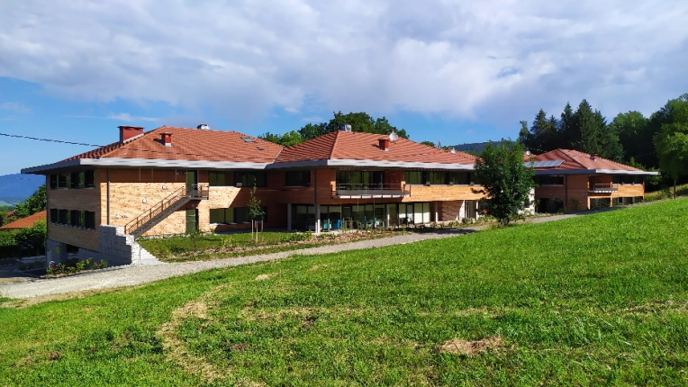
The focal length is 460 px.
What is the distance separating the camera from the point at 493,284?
10.1 m

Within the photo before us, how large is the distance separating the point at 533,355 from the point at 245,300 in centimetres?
726

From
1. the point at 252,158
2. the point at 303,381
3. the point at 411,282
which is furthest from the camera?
the point at 252,158

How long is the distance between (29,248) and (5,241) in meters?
2.04

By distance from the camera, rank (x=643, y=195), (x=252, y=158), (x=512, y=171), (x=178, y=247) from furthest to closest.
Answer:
(x=643, y=195), (x=252, y=158), (x=512, y=171), (x=178, y=247)

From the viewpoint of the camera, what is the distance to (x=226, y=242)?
25938 mm

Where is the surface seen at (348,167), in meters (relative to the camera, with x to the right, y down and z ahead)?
(0.28, -1.77, 31.56)

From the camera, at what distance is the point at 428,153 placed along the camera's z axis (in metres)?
39.1

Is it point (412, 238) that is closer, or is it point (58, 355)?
point (58, 355)

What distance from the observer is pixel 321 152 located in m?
32.9

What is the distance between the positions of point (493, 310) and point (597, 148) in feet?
253

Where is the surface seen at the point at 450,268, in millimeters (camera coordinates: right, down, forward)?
(2895, 2040, 12430)

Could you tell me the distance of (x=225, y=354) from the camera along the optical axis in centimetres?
773

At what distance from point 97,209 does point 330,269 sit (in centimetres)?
1958

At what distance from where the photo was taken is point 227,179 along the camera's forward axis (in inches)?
1320

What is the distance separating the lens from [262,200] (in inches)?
1375

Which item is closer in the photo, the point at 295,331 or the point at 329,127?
the point at 295,331

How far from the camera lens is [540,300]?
8531 mm

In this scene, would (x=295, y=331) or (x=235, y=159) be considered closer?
(x=295, y=331)

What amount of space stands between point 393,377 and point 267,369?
6.57 feet

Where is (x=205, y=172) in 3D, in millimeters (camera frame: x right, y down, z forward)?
(-9665, -1480, 32031)

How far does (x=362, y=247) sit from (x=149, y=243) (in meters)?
12.3

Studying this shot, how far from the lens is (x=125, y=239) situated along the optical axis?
2339 cm
